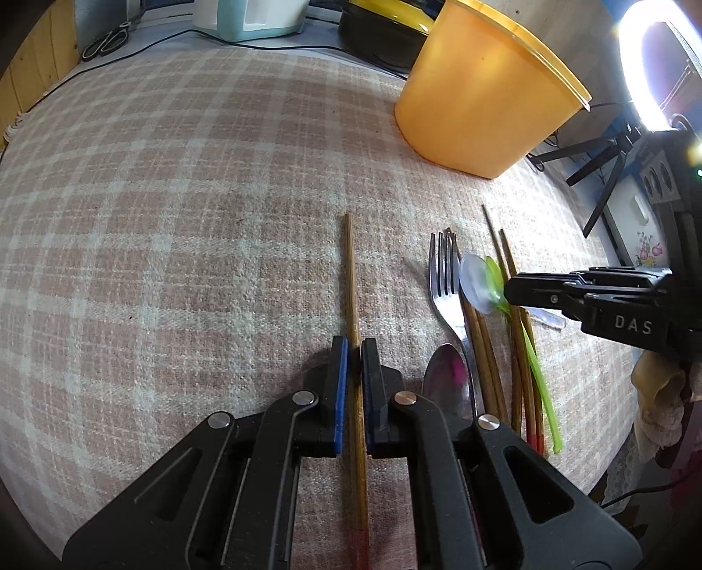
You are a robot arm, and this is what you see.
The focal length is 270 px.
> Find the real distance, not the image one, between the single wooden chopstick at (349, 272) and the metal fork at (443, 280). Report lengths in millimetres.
About 61 millimetres.
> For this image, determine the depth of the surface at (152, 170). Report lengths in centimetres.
About 12.6 centimetres.
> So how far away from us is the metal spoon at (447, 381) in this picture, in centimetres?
About 12.2 centimetres.
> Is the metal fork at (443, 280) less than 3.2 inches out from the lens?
Nope.
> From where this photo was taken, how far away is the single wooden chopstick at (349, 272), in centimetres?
About 14.5 centimetres.
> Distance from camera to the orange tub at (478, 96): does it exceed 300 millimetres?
Nope.
